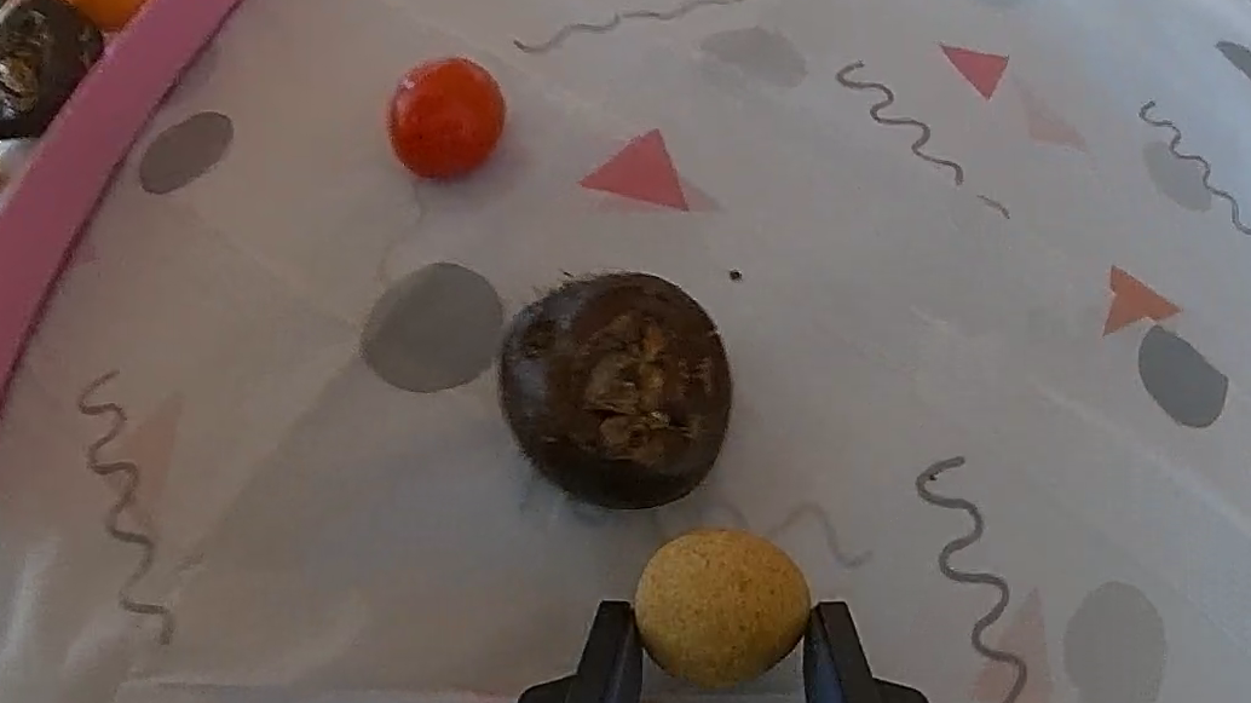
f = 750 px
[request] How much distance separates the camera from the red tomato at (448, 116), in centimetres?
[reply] It's 14.8 cm away.
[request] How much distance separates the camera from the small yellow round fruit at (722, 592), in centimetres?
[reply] It's 10.6 cm away.
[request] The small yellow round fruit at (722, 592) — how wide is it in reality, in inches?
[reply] Looks like 1.0 in.
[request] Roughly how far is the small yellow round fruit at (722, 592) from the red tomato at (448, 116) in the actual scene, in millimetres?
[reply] Somewhere around 119 mm.
